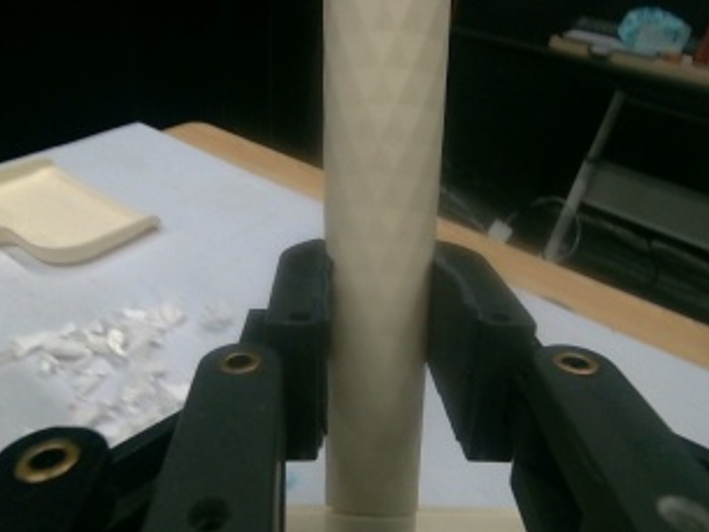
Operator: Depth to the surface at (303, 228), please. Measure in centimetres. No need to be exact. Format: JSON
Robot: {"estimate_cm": 49}
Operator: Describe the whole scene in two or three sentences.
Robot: A dark two-fingered gripper holds an upright cream-coloured cylinder above a table with a pale covering. White scraps are scattered on the left side of the table, near a cream tray-like object. The background is dark, with part of another table and some items on it at the upper right.
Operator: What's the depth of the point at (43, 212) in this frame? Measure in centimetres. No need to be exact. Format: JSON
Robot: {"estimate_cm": 46}
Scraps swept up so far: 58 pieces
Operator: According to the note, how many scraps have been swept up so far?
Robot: 58 pieces
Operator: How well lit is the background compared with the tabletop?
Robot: The background is very dark, while the tabletop is much brighter.
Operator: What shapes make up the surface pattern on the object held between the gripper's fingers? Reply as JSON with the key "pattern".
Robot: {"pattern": "triangles"}
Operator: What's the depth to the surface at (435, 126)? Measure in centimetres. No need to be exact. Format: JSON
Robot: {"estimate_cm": 9}
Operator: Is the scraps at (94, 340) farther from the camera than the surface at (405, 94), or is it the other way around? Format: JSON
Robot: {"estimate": "scraps at (94, 340)"}
